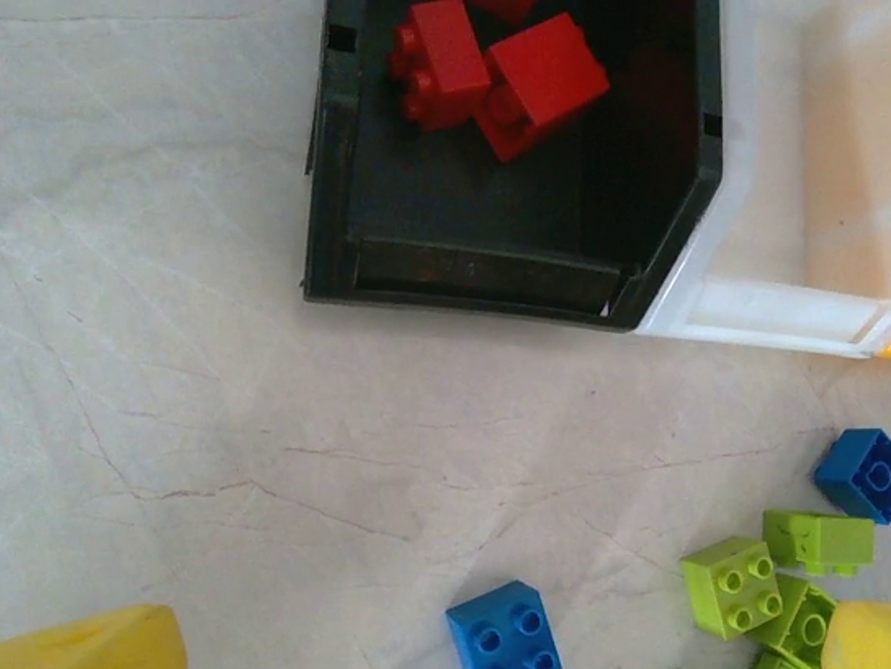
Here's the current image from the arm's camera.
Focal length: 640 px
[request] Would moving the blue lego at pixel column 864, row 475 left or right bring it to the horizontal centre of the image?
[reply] Left.
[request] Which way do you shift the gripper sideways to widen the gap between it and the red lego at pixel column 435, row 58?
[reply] Right.
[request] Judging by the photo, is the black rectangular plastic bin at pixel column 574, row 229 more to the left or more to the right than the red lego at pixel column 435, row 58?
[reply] Right.
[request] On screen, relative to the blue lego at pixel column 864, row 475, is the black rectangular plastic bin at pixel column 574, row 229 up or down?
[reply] Up.
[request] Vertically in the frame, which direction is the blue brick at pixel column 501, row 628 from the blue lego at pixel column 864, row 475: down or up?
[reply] Down.
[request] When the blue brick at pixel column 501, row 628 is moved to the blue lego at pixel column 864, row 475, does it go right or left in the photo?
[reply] Right.
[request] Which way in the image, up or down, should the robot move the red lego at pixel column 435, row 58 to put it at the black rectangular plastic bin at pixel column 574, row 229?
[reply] Down.
